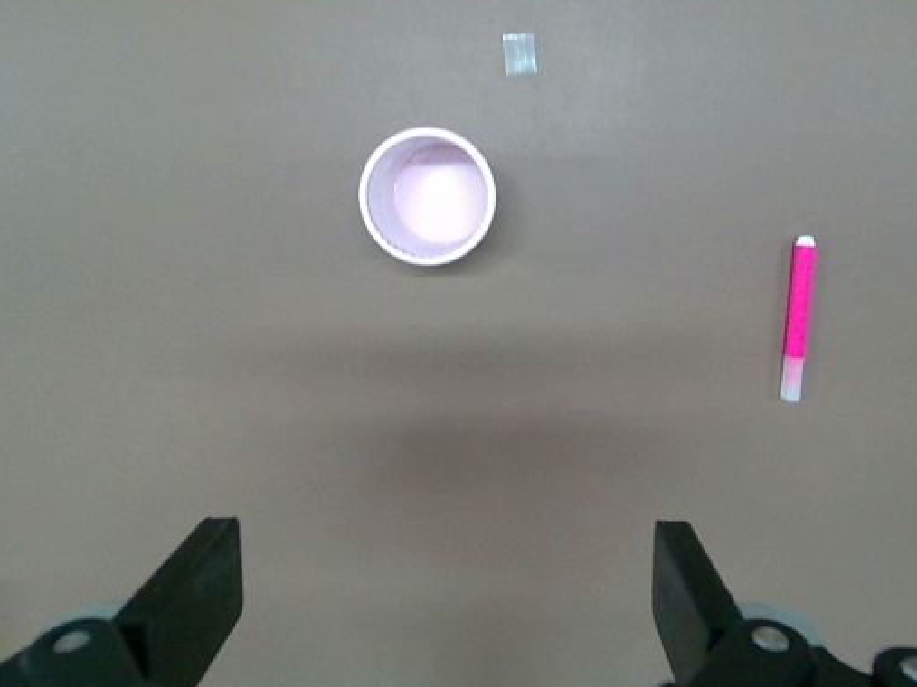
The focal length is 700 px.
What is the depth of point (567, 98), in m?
0.532
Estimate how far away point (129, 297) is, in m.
0.565
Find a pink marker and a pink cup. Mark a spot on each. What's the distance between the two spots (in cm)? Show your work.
Pink marker: at (798, 319), depth ~ 54.5 cm
Pink cup: at (427, 197), depth ~ 53.6 cm
Difference in the image plane ~ 30.3 cm
Depth difference = 54.5 - 53.6 = 0.9 cm
Distance = sqrt(difference in the image plane**2 + depth difference**2) = sqrt(30.3**2 + 0.9**2) = 30.3 cm
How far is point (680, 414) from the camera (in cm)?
56.5
